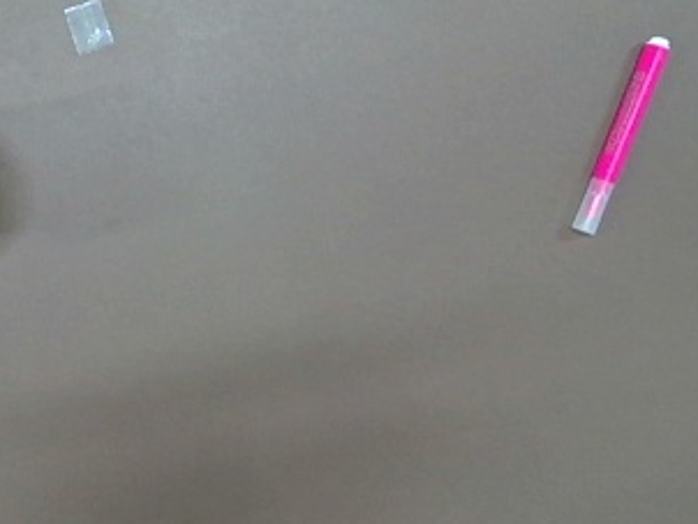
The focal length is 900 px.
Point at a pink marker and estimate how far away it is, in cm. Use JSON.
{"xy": [629, 118], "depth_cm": 56.6}
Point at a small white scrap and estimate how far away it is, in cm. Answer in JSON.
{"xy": [88, 26], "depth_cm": 56.3}
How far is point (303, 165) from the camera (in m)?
0.576
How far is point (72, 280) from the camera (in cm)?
58.3
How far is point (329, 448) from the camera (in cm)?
60.0
